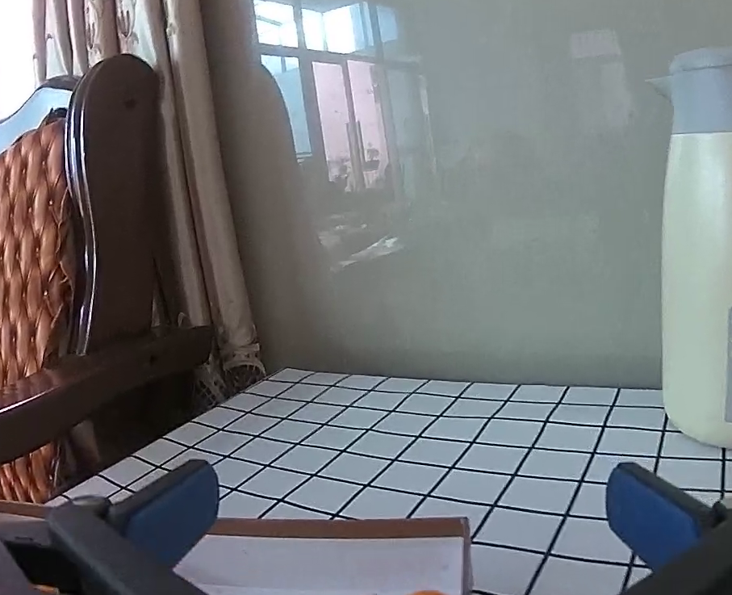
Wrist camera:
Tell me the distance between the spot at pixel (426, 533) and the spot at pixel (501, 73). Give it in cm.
~42.0 centimeters
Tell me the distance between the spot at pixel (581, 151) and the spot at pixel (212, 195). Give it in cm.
~42.2 centimeters
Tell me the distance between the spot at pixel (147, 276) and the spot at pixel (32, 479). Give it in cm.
~29.3 centimeters
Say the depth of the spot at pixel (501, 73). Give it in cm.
~52.6 centimeters
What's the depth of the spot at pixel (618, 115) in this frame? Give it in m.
~0.477 meters
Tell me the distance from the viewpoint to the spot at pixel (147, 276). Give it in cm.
~68.2 centimeters
